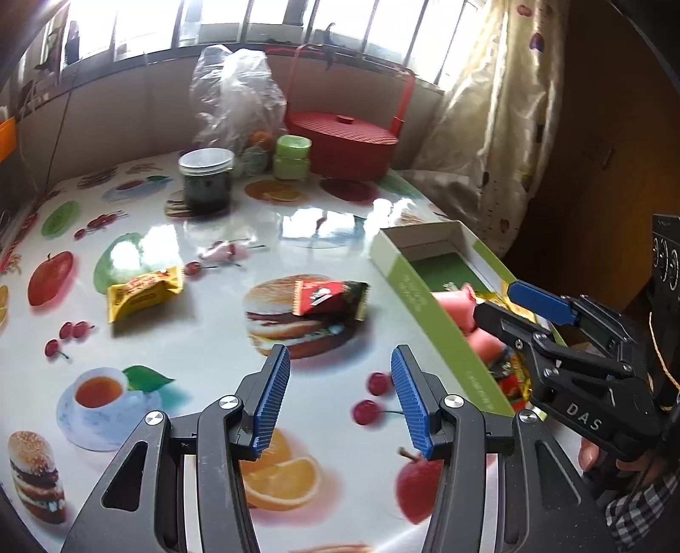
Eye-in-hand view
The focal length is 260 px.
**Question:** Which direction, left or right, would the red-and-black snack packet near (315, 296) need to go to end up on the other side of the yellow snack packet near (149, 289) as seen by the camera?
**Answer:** left

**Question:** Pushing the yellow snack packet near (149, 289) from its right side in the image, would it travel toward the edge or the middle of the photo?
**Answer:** the edge

